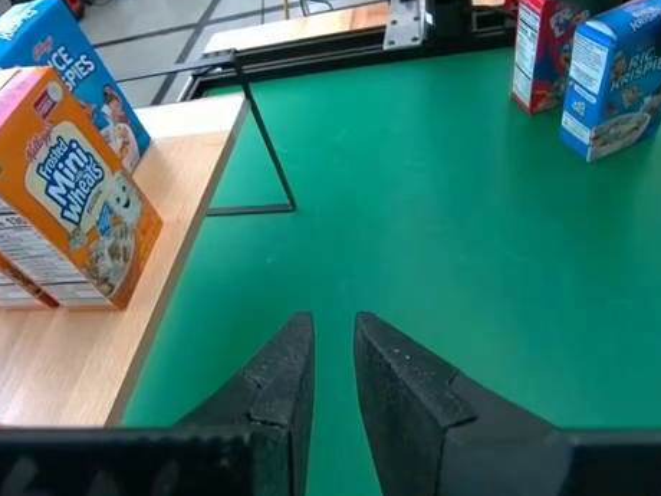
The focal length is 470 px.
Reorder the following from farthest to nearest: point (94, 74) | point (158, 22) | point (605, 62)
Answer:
point (158, 22), point (605, 62), point (94, 74)

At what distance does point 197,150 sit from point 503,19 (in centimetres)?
46.5

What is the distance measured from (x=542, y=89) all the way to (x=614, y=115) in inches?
3.58

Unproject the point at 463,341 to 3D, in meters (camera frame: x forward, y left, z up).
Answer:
(0.372, -0.102, -0.073)

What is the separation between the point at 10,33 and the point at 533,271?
0.409 meters

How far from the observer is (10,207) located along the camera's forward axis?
200mm

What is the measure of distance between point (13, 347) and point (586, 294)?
0.408m

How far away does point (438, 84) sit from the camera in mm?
579

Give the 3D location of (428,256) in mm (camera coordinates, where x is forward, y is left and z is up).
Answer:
(428, -87, -8)

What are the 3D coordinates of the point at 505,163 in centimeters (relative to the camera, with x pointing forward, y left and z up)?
(47.8, -17.2, 8.4)

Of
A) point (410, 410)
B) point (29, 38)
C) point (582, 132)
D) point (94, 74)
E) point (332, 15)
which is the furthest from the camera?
point (332, 15)

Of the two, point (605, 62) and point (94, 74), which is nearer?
point (94, 74)

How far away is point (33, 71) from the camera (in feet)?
0.707

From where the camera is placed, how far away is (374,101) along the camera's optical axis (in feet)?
1.928

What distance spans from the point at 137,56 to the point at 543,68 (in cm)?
304.0

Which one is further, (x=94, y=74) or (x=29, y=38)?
(x=94, y=74)

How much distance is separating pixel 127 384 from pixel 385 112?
1.442ft

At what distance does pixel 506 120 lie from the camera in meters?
0.515

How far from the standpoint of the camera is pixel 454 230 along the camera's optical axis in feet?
1.443

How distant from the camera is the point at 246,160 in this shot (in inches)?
22.42

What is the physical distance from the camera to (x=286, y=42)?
27.75 inches

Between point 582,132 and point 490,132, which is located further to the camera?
point 490,132

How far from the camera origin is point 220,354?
1.343 feet
